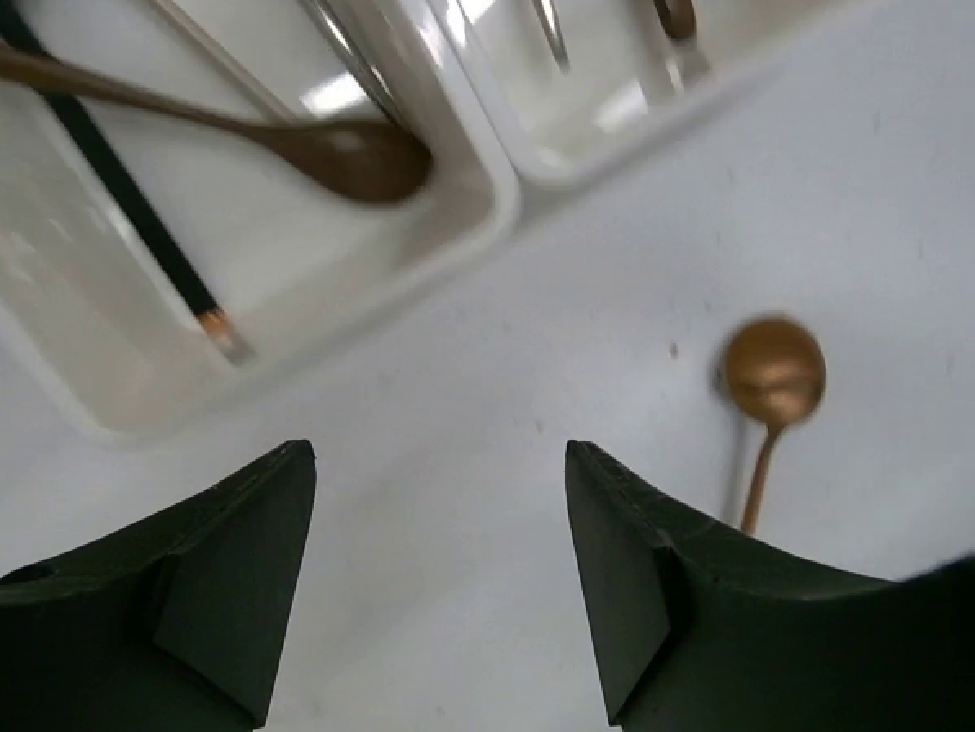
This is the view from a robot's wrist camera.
If the black-handled utensil seen at [129, 213] and the brown spoon seen at [342, 152] were packed into a tray keeping their left-to-right order from the photo, which end would the black-handled utensil seen at [129, 213] go in, right or left?
Left.
Sorting the black-handled utensil seen at [129, 213] and the brown spoon seen at [342, 152] by pixel x in descending order, which comes first, the black-handled utensil seen at [129, 213] or the brown spoon seen at [342, 152]?
The brown spoon.
